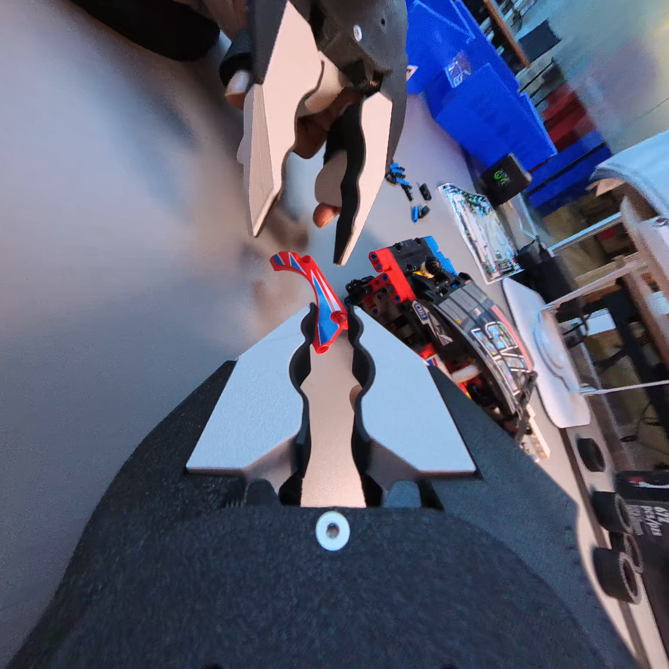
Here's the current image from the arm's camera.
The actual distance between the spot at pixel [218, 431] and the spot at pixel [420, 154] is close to 49 cm.
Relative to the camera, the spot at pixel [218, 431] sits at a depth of 7 cm.
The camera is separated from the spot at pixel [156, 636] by 4 cm.
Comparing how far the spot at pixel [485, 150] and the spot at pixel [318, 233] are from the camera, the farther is the spot at pixel [485, 150].
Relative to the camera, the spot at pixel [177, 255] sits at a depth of 16 cm.
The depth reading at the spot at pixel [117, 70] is 18 cm.
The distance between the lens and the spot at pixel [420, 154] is 42 cm.
